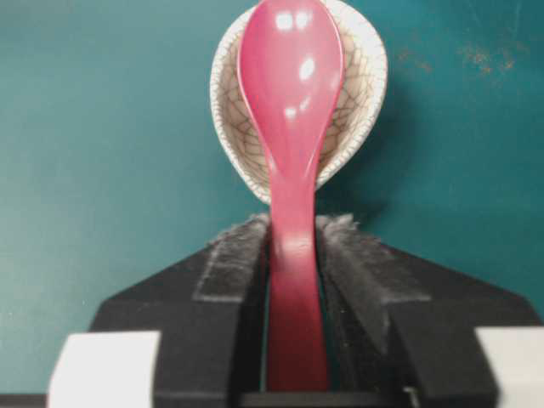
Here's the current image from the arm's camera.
The segment joining the point at [540, 218] and the small crackle-glazed beige dish @ [361, 93] has a length of 8 centimetres.
Between the small crackle-glazed beige dish @ [361, 93] and the point at [66, 134], the one that comes first in depth is the small crackle-glazed beige dish @ [361, 93].
The depth of the point at [82, 67] is 23 centimetres.
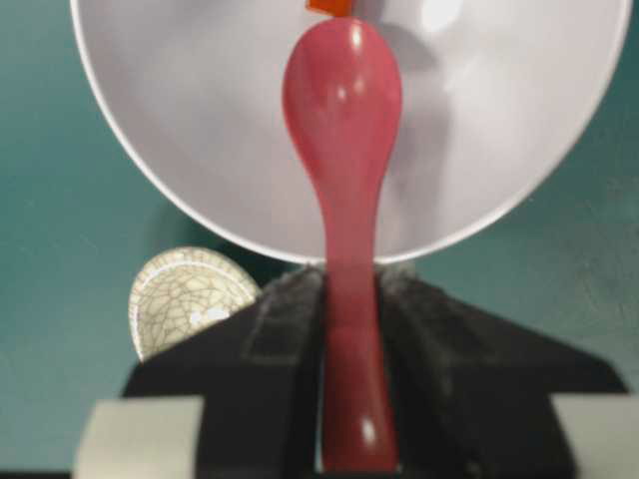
The segment joining the point at [592, 75] and the point at [318, 254] has a length of 8 centimetres.
The depth of the point at [446, 38] is 20 centimetres.
